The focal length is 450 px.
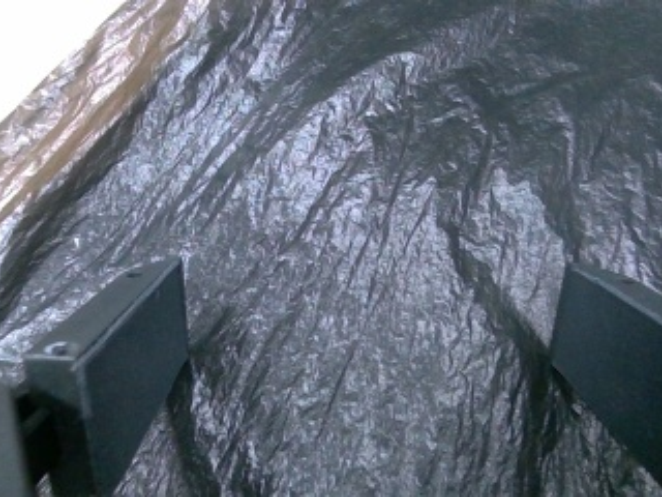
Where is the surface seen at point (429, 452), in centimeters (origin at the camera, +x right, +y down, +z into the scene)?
(2.0, 4.2, 9.2)

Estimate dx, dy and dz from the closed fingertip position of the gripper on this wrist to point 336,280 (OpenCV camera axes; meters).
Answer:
(-0.006, 0.001, -0.003)

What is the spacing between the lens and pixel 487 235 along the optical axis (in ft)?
0.379

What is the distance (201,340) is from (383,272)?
0.150 feet

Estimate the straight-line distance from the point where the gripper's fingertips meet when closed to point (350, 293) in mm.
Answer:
7

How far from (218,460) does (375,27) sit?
13.8 cm

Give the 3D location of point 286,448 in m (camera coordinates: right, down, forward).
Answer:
(-0.009, 0.041, 0.092)

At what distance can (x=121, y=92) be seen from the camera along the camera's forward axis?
5.24 inches

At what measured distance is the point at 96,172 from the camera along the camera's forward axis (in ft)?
0.392

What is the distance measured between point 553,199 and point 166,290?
3.94 inches

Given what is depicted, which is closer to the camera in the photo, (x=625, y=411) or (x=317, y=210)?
(x=625, y=411)

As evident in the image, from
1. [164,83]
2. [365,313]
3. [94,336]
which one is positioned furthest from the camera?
[164,83]

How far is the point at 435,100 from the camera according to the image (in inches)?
5.38

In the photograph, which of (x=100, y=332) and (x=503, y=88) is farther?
(x=503, y=88)

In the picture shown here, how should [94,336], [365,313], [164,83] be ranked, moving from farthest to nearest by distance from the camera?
[164,83] > [365,313] > [94,336]

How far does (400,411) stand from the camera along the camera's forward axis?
9.6 centimetres

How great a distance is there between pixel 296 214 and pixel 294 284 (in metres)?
0.020

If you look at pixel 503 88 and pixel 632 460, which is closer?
pixel 632 460

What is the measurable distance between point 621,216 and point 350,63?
0.090 m

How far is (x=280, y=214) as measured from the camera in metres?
0.117

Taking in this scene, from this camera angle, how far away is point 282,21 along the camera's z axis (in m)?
0.152

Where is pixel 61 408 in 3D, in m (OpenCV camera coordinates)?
(-0.035, 0.021, 0.057)

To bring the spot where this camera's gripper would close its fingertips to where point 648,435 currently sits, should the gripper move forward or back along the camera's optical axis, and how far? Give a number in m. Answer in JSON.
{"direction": "back", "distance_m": 0.046}

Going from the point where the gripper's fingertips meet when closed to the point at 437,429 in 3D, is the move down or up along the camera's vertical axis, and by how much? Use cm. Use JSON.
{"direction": "down", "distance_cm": 3.2}

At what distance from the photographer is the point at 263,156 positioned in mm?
125

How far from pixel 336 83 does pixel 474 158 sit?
0.048 meters

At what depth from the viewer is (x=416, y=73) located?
5.59 inches
